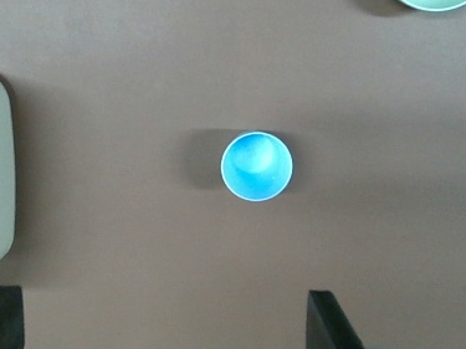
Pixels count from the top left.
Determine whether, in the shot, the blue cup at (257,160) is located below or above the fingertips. above
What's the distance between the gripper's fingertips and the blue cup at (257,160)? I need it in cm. 44.3 cm
